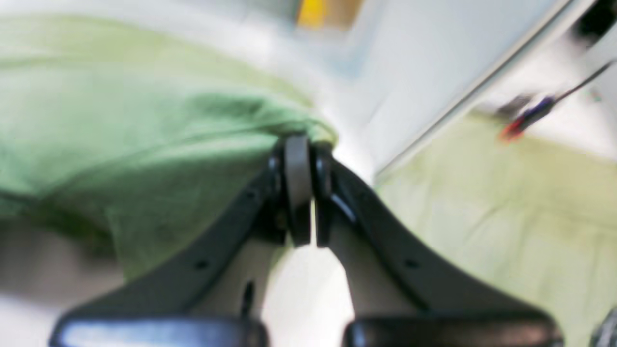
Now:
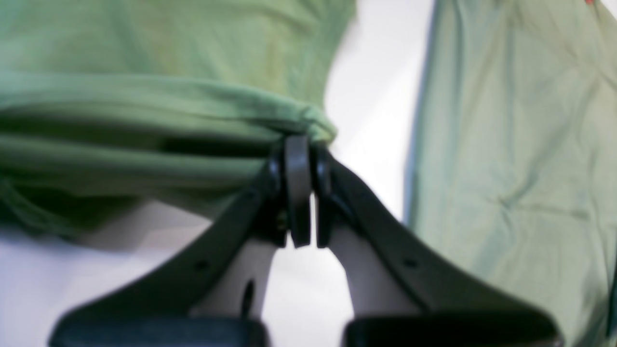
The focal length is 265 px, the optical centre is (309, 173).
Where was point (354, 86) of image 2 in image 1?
[298, 276]
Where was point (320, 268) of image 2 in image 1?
out of view
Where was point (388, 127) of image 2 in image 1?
[330, 308]
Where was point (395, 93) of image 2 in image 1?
[333, 275]
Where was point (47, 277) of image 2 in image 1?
out of view
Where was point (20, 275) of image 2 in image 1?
out of view
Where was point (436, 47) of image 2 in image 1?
hidden
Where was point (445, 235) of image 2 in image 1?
out of view
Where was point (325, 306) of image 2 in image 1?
out of view
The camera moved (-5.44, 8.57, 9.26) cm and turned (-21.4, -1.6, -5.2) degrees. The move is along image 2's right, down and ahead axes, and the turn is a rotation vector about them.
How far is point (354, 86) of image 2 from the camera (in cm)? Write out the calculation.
In image 1: (298, 276)
Lens distortion: small
Without the rotation = (298, 276) rotated by (21.4, 1.6, 5.2) degrees = (302, 171)
Shift in y = 171 − 86 = 85 px
Pixels from centre = 171 − 173 = -2 px
Depth = (focal length × move down − pixels from centre × move ahead) ÷ shift = (265 × 8.57 − (-2) × 9.26) ÷ 85 = (2271.05 − (-18.52)) ÷ 85 = 2289.57 ÷ 85 = 26.9 cm
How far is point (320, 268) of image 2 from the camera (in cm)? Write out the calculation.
In image 1: out of view, so can't triangulate
Depth by eye ≈ 23.6 cm
